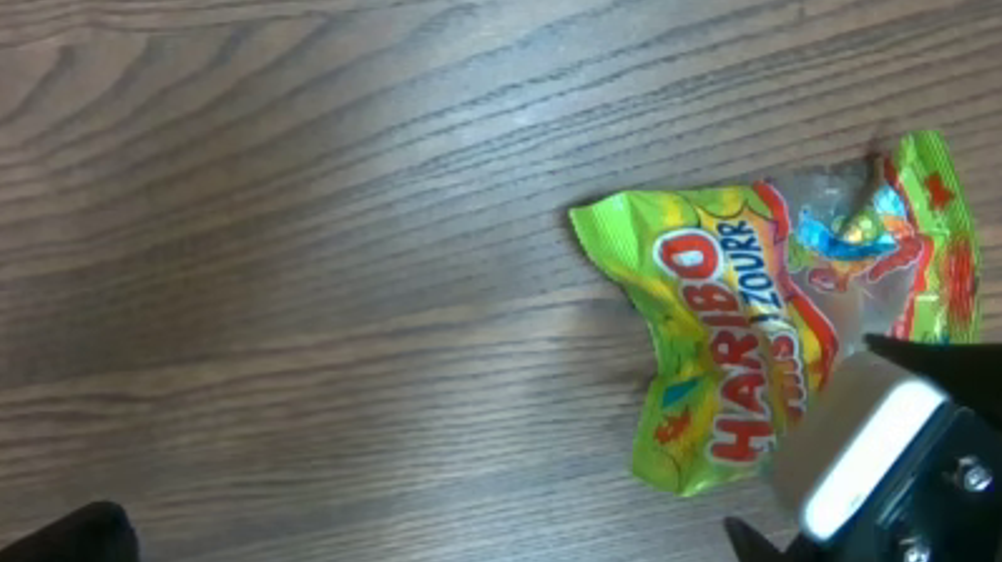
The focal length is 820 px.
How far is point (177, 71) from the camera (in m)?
0.301
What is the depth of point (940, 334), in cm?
35.1
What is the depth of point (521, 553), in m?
0.351
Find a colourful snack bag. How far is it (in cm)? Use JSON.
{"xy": [784, 264], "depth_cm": 31.6}
